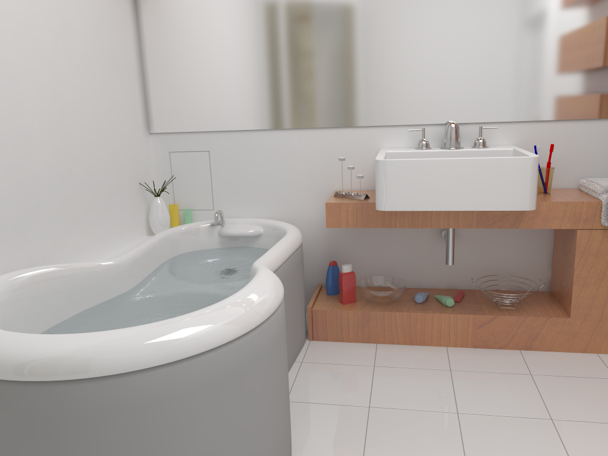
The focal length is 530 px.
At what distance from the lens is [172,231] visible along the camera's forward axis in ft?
8.81

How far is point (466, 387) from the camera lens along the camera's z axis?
217 centimetres

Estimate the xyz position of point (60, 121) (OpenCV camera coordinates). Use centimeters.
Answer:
(-101, -44, 218)

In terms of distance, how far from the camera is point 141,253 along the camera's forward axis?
7.70ft

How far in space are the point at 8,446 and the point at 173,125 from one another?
1.99 meters

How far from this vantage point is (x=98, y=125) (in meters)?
2.46

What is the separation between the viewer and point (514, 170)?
211 cm

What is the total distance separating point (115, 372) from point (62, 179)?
128 centimetres

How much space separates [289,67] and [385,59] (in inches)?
19.2

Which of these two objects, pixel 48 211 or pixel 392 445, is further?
pixel 48 211

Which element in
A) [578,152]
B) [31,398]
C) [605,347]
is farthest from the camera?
[578,152]

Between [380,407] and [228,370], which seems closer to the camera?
[228,370]

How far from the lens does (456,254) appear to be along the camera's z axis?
2.78 metres

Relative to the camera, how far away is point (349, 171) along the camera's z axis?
279 cm

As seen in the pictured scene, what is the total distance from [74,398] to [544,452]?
1.48 metres

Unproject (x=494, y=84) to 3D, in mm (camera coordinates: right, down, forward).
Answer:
(921, -697, 2549)

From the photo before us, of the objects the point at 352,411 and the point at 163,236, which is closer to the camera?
the point at 352,411

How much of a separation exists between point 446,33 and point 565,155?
831mm

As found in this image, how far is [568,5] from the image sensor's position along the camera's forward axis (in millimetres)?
2417

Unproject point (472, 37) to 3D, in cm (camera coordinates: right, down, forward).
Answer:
(81, -91, 252)

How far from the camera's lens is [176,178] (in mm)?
2977

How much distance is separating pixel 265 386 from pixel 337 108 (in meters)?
1.65

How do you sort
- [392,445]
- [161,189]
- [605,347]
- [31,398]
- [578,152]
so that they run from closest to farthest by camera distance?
[31,398] → [392,445] → [605,347] → [578,152] → [161,189]
